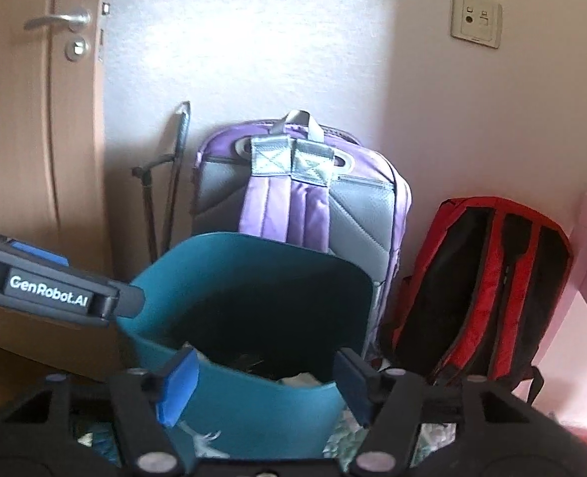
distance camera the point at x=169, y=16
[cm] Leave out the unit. 61.7
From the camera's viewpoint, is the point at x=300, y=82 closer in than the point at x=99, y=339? yep
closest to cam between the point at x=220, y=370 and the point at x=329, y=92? point at x=220, y=370
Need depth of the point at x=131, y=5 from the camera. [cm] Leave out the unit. 62.2
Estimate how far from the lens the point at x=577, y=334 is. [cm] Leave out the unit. 57.9
